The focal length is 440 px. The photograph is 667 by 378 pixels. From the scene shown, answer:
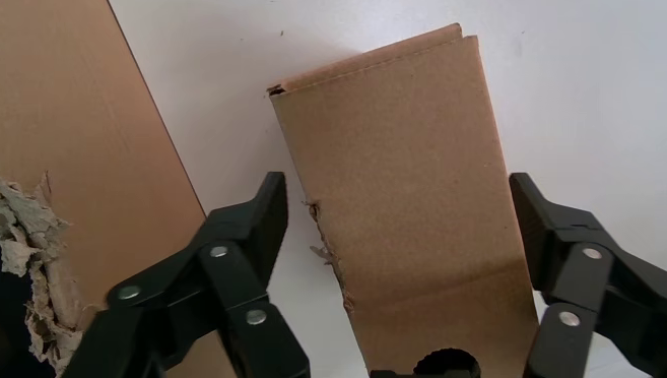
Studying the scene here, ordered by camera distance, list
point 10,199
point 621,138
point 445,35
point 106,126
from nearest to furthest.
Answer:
point 445,35, point 10,199, point 106,126, point 621,138

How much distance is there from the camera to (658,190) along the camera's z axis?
1.271ft

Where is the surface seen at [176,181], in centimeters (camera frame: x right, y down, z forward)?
(-11.8, -0.6, 34.6)

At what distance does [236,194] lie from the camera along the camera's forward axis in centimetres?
38.2

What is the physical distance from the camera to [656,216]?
0.396m

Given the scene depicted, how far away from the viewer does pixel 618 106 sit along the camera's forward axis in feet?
1.178

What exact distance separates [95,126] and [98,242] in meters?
0.075

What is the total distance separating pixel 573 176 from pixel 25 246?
390 millimetres

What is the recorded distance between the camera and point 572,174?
379mm

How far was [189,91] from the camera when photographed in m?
0.354

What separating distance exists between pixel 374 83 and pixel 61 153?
16.5cm

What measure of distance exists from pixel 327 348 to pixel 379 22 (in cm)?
30.3

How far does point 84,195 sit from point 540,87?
0.332 meters

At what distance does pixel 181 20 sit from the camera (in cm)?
33.6

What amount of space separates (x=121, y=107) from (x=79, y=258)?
0.442 feet

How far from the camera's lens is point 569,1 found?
13.02 inches

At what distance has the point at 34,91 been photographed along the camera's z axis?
206 mm

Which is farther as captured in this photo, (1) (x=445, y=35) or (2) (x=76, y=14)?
(2) (x=76, y=14)

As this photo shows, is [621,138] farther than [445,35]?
Yes

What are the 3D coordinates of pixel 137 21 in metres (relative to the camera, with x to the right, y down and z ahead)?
(-0.146, -0.125, 0.338)

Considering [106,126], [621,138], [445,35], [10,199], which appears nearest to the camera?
[445,35]

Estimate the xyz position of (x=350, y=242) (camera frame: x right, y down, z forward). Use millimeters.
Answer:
(5, 15, 125)

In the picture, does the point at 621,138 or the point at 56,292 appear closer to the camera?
the point at 56,292
